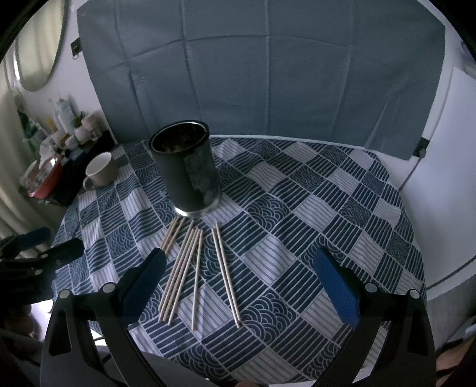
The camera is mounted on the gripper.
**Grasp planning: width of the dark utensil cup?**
0.096 m.

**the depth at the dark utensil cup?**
0.326 m.

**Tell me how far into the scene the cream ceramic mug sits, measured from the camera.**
0.403 m.

